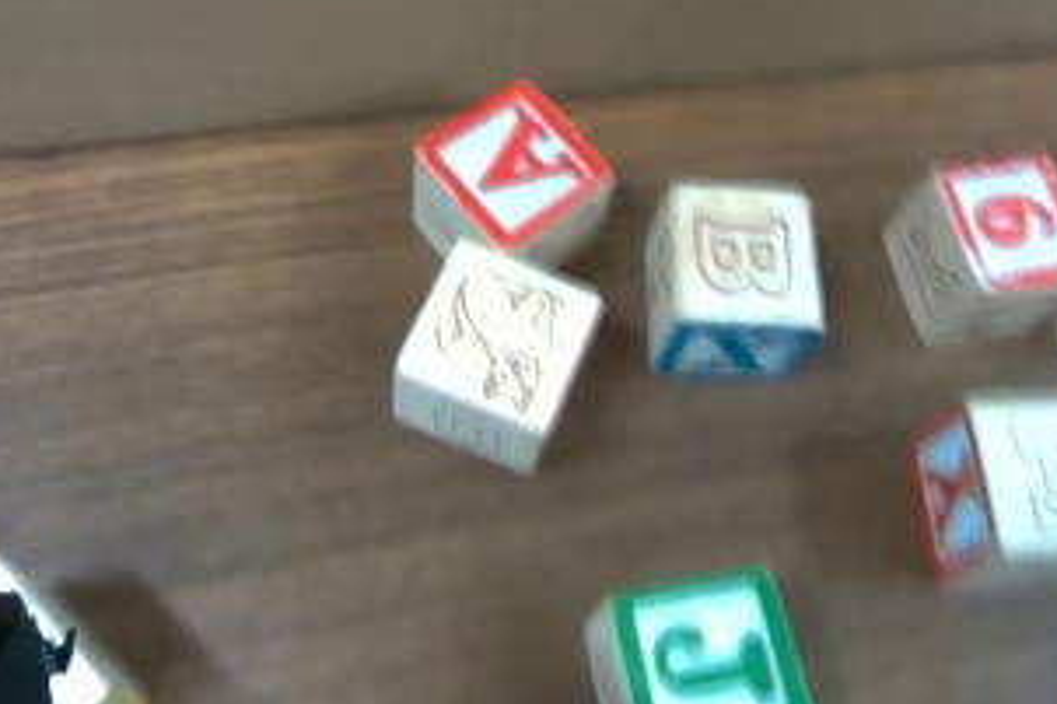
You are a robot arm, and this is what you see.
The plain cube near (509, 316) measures 3.0 centimetres across.
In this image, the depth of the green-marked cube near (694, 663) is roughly 18.9 centimetres.
